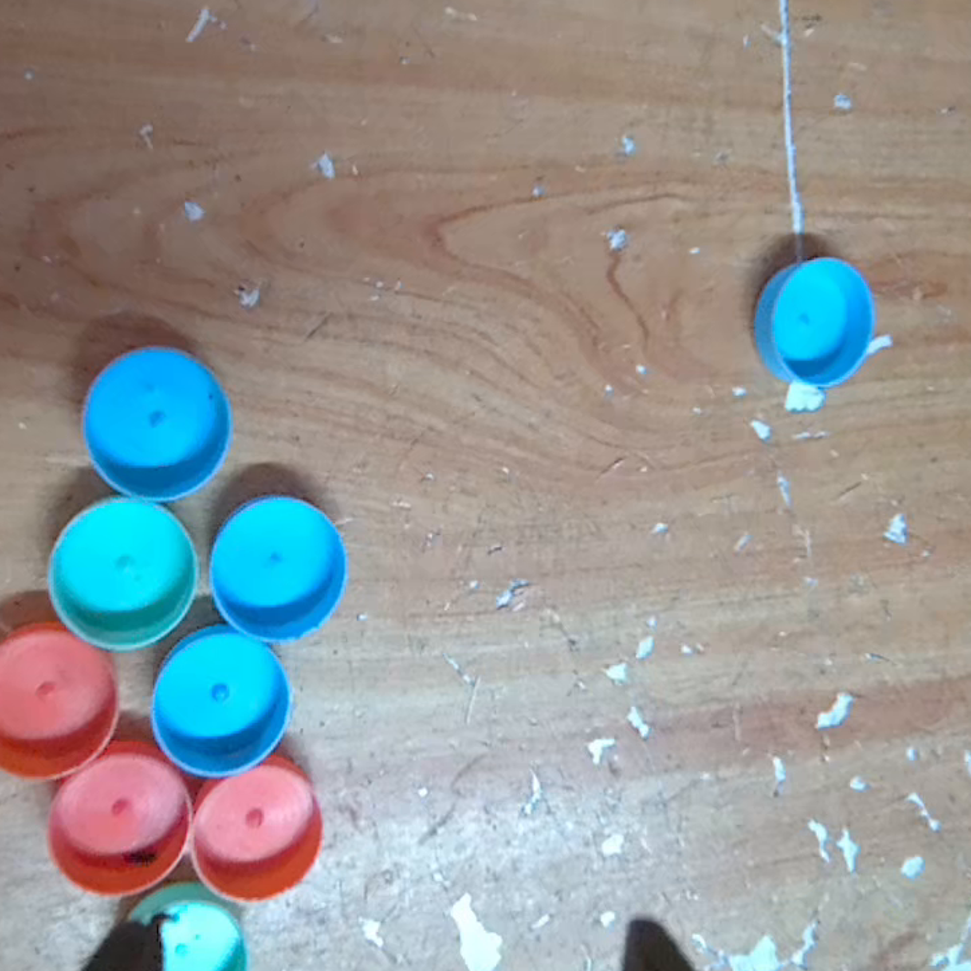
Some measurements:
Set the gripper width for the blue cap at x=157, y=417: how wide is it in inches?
Best guess: 1.1 inches.
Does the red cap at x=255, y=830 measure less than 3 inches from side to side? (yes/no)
Yes.
